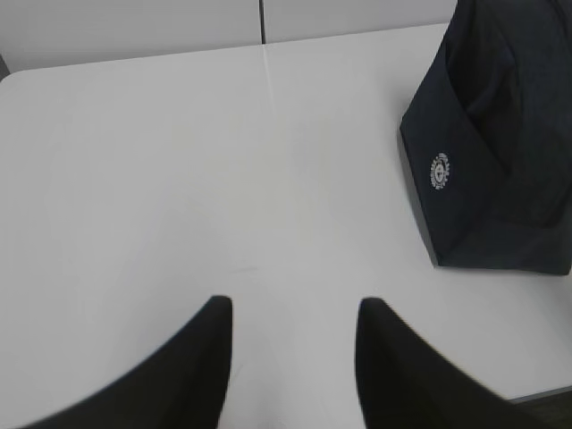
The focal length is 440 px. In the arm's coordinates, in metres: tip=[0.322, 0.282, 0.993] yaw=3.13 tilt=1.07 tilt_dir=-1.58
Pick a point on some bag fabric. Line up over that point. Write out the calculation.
Bag fabric: pixel (487, 122)
Where the gripper would land: below the image
Error right in the image: about 0.158 m
Error up in the image: about 0.229 m
Image right, in the arm's axes = (cos(yaw), sin(yaw)) = (cos(3.13), sin(3.13)) = (-1.000, 0.012)
Image up, in the arm's axes = (-sin(yaw), cos(yaw)) = (-0.012, -1.000)
Move = error right * image right + error up * image up = 0.158 * (-1.000, 0.012) + 0.229 * (-0.012, -1.000) = (-0.161, -0.227) m
Target = tip + move = (0.322, 0.282) + (-0.161, -0.227) = (0.161, 0.055) m
Distance to move = sqrt((-0.161)^2 + (-0.227)^2) = 0.278 m
Lined up already (within 0.02 m)? 0.278 >= 0.02, so no
